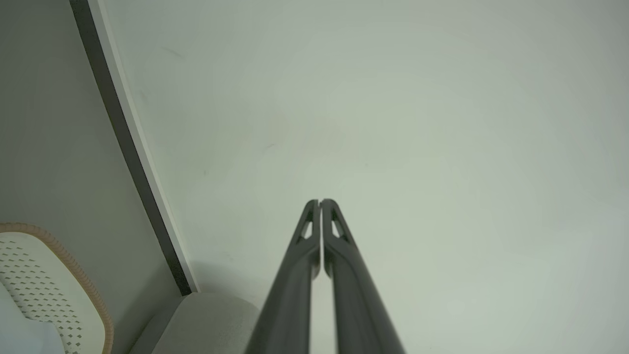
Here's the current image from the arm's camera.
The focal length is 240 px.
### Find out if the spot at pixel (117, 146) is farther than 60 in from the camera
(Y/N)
N

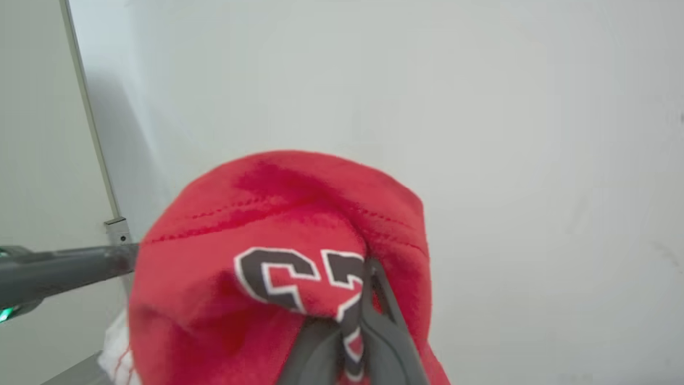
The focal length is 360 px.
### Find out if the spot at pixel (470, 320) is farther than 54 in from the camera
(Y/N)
N

